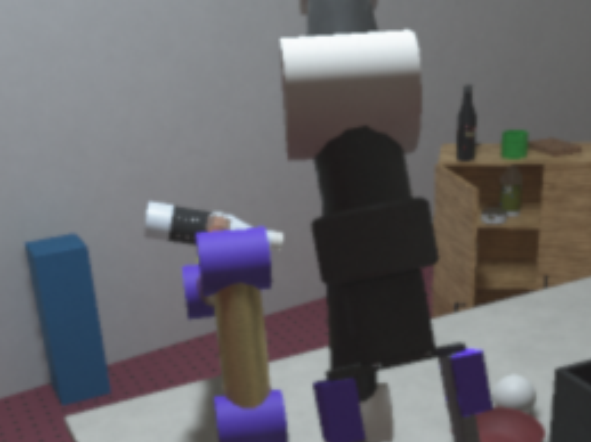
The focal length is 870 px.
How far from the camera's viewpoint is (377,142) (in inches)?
20.85

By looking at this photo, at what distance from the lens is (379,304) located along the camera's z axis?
53.2cm

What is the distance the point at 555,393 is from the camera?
1.05m

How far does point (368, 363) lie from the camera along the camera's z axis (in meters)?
0.53

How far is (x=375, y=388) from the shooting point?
1.00m

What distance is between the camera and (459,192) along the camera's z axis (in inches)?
104.12

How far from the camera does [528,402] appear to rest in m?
1.33

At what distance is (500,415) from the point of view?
1321 millimetres
